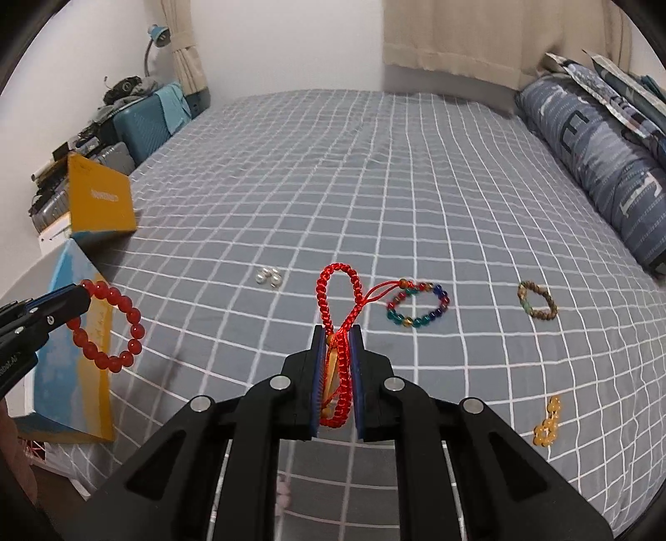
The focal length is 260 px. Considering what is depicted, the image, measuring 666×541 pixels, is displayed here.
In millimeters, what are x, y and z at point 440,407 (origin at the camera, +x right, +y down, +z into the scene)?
(31, 42, 67)

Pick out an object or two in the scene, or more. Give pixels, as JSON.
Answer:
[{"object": "brown bead bracelet", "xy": [537, 301]}, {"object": "striped pillow", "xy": [604, 167]}, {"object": "multicolour bead bracelet", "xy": [417, 303]}, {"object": "red braided cord bracelet", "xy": [338, 291]}]

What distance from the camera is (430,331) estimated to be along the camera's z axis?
0.789ft

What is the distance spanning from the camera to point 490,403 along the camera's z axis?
0.601 feet

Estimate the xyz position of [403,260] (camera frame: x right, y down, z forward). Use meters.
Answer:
(0.079, -0.013, 0.312)

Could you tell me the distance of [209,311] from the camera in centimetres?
26.4

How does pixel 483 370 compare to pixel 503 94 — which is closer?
pixel 483 370

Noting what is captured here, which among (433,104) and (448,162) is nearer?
(448,162)

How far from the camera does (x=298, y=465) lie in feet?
0.534

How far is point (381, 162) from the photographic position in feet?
1.695

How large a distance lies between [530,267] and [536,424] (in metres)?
0.220

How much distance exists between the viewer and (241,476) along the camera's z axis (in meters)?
0.039

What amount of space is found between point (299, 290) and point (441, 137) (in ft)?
2.079

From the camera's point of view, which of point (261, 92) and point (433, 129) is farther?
point (261, 92)

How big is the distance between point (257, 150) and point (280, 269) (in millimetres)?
467

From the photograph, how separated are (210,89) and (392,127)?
0.939 m

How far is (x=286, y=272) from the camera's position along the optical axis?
0.302m

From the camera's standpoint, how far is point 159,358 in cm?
22.1
